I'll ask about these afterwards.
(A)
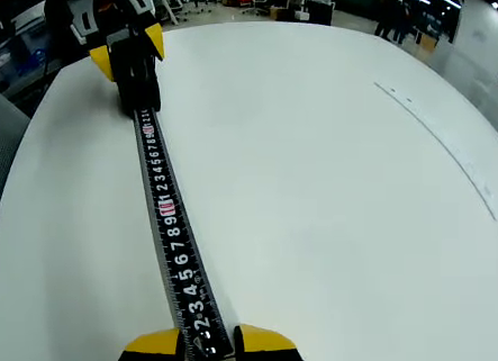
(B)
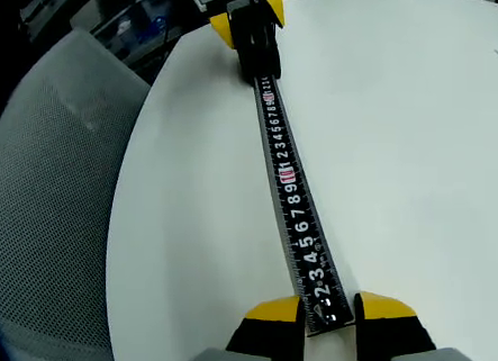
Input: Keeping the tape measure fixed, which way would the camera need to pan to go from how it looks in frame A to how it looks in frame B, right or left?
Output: Left
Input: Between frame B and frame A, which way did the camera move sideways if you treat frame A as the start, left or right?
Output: Left
